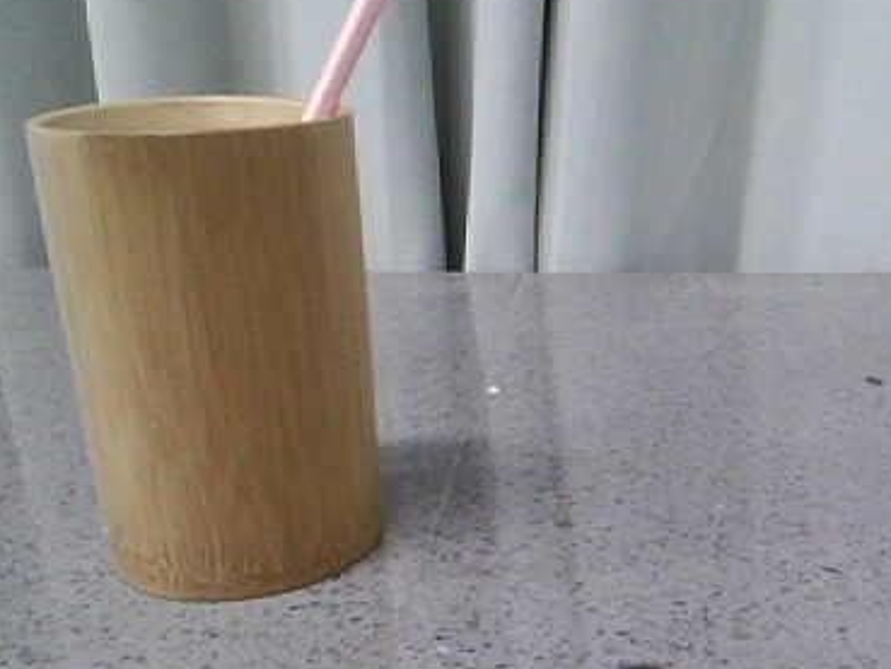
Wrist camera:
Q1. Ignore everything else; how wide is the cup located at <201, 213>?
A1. 0.077 m

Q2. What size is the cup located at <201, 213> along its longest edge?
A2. 0.147 m

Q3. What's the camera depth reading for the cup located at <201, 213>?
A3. 0.291 m

